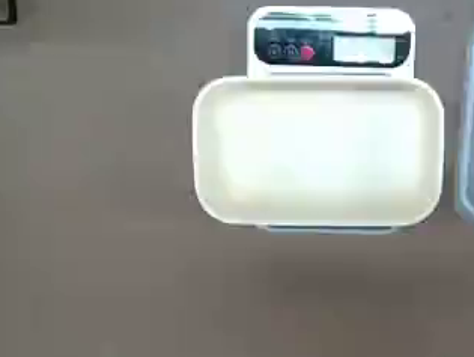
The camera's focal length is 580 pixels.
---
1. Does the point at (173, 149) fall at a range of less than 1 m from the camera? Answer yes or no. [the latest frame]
yes
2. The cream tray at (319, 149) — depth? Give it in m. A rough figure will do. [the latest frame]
0.51 m
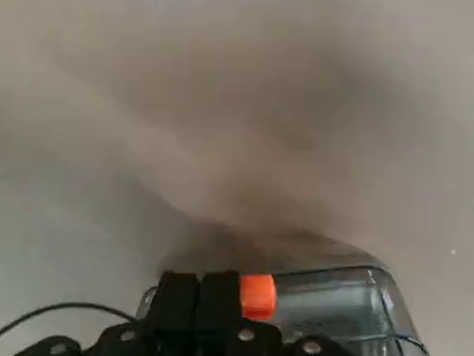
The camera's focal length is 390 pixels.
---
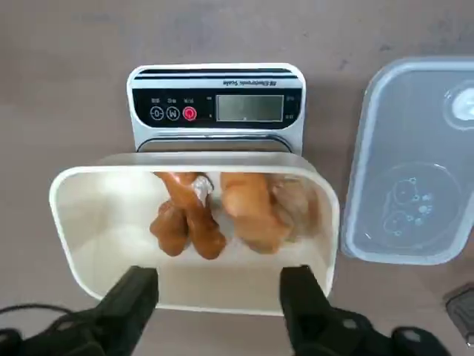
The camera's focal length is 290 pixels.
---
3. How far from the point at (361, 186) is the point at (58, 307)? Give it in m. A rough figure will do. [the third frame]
0.40 m
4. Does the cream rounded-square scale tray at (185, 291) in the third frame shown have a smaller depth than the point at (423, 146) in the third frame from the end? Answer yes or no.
yes
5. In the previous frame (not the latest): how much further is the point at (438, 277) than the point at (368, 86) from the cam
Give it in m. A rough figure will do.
0.05 m
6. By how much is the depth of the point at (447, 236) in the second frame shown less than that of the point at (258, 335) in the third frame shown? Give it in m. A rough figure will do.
0.18 m
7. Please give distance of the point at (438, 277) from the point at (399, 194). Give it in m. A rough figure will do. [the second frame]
0.06 m
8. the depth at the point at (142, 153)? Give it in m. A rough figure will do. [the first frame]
0.58 m
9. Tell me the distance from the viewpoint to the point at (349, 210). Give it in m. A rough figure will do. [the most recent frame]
0.28 m
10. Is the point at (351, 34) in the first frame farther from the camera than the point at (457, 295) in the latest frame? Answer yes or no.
yes
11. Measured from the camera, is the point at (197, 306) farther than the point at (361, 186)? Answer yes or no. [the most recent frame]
no
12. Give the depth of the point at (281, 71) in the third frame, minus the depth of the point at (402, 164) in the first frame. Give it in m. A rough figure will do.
-0.27 m
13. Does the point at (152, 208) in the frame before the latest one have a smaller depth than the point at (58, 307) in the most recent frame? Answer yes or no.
yes
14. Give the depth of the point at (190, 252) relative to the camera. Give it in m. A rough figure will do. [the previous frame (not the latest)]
0.20 m
